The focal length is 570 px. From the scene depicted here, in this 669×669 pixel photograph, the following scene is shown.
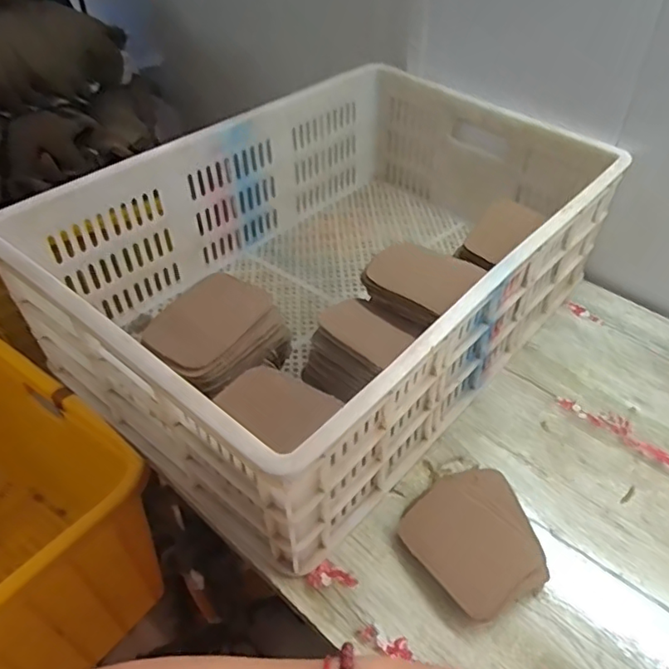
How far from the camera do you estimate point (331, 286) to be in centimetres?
80.7

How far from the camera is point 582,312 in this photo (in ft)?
2.519

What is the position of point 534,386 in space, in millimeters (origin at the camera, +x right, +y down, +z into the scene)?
(241, 63, 667)

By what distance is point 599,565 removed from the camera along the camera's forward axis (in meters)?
0.502

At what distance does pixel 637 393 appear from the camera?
0.654 m

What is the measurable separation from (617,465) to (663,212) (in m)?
0.360

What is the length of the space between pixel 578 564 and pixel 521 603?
0.070 meters

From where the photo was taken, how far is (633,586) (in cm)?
48.6

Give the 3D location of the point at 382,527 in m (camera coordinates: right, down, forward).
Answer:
(0.047, 0.187, 0.539)

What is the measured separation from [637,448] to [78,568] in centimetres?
73.1

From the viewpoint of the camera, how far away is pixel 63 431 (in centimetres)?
123.2

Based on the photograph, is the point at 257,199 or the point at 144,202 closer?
the point at 144,202

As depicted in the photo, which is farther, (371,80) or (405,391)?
(371,80)

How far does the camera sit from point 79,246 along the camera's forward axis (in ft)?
2.156

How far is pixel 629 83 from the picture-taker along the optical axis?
2.231 feet

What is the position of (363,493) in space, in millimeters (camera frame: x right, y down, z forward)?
(29, 156, 549)

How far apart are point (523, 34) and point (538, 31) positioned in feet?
0.066

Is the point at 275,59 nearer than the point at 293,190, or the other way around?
the point at 293,190

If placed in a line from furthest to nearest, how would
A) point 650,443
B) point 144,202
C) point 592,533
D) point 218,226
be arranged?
point 218,226 → point 144,202 → point 650,443 → point 592,533

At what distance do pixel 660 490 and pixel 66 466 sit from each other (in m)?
1.156

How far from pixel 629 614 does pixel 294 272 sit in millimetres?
581

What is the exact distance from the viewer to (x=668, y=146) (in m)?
0.697

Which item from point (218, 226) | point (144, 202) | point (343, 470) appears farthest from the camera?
point (218, 226)
